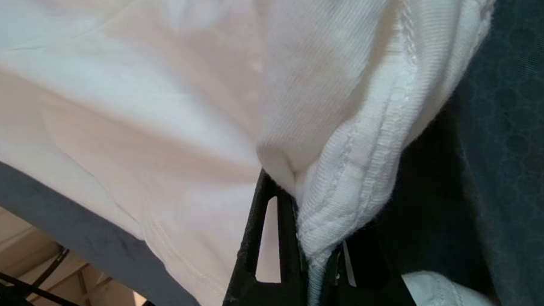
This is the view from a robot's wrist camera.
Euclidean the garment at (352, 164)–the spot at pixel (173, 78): 4.2 inches
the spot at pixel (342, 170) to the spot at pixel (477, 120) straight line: 2.7 inches
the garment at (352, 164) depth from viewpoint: 3.5 inches
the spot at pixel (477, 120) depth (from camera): 5.2 inches
